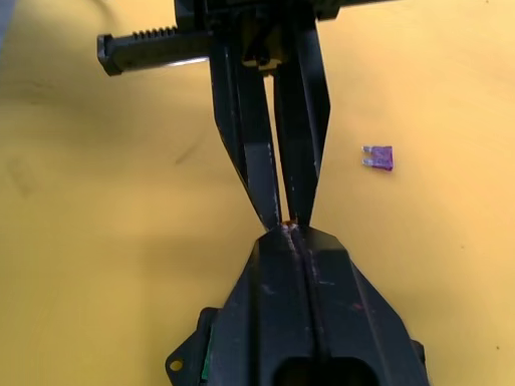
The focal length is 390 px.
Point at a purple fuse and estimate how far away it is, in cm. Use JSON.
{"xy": [378, 157], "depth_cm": 24.2}
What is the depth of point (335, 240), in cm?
8.5
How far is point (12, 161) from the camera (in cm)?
20.6
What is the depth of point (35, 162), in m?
0.207
